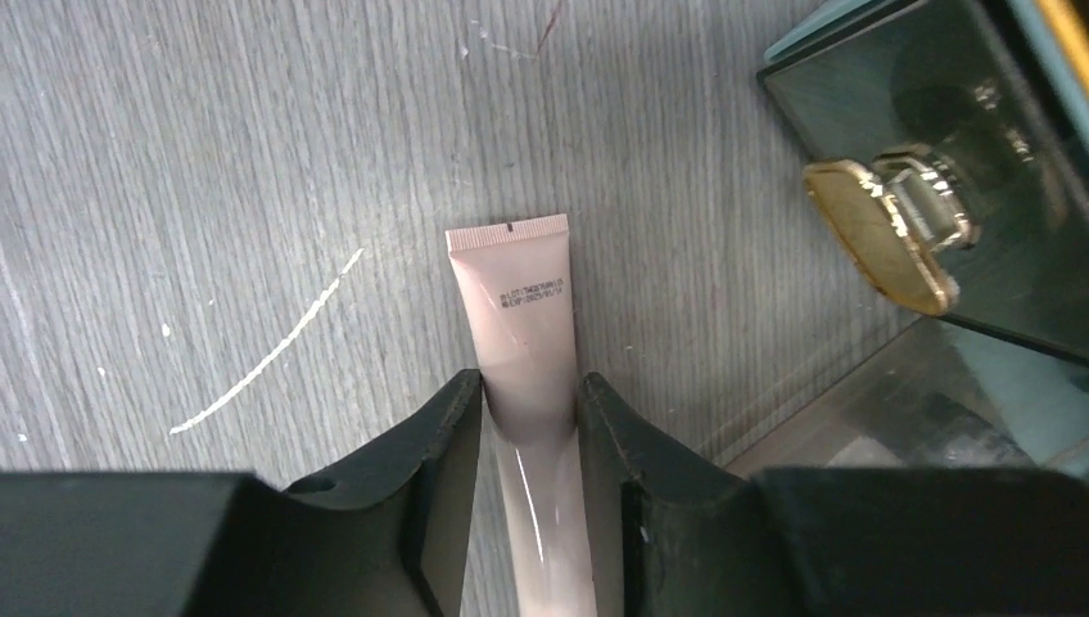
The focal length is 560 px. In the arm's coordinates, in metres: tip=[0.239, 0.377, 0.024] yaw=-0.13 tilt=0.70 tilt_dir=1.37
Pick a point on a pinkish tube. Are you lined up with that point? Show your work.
Pinkish tube: at (518, 301)
Going straight down, the gripper lands at: (526, 382)
Gap right in the image ≈ -0.002 m
Gap up in the image ≈ 0.023 m
Image right, in the arm's axes = (cos(yaw), sin(yaw)) = (cos(-0.13), sin(-0.13)) = (0.992, -0.130)
Image up, in the arm's axes = (-sin(yaw), cos(yaw)) = (0.130, 0.992)
Move = gap right × image right + gap up × image up = -0.002 × (0.992, -0.130) + 0.023 × (0.130, 0.992) = (0.001, 0.023) m
Goal = tip + move = (0.239, 0.377) + (0.001, 0.023) = (0.240, 0.400) m
Length of the move = √(0.001² + 0.023²) = 0.023 m
Lined up (within 0.02 m)? 0.023 ≥ 0.02, so no
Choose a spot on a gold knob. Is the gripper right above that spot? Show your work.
Gold knob: at (886, 232)
Going straight down, the gripper lands at: (526, 382)
Gap right in the image ≈ 0.068 m
Gap up in the image ≈ 0.040 m
Image right, in the arm's axes = (cos(yaw), sin(yaw)) = (cos(-0.13), sin(-0.13)) = (0.992, -0.130)
Image up, in the arm's axes = (-sin(yaw), cos(yaw)) = (0.130, 0.992)
Move = gap right × image right + gap up × image up = 0.068 × (0.992, -0.130) + 0.040 × (0.130, 0.992) = (0.073, 0.031) m
Goal = tip + move = (0.239, 0.377) + (0.073, 0.031) = (0.312, 0.408) m
Length of the move = √(0.073² + 0.031²) = 0.079 m
Lined up (within 0.02 m)? 0.079 ≥ 0.02, so no
